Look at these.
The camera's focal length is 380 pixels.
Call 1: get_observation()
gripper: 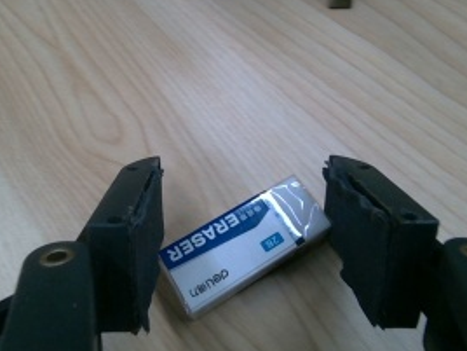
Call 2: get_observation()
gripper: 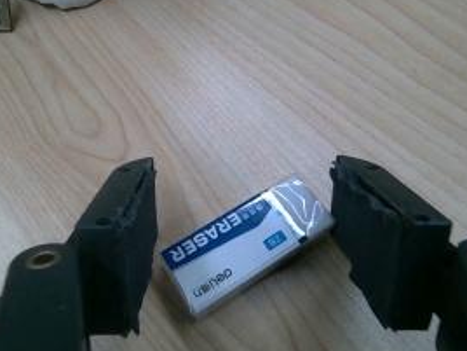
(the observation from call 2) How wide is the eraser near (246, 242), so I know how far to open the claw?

Approximately 18 mm

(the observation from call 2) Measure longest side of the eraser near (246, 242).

Approximately 42 mm

